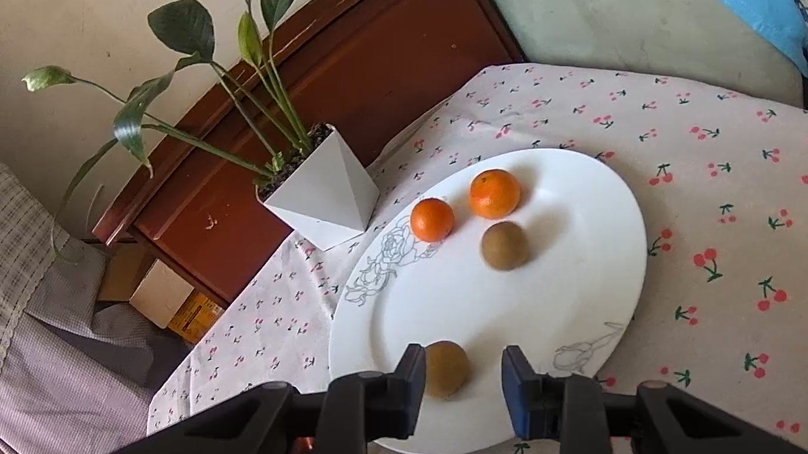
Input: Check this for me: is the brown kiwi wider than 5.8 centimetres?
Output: nope
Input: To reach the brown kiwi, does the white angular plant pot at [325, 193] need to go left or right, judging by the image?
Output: right
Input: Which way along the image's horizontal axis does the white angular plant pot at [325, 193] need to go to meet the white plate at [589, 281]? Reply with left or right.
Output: right
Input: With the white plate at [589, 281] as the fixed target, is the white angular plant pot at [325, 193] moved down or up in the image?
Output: down
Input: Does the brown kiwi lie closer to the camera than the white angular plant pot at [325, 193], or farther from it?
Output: closer
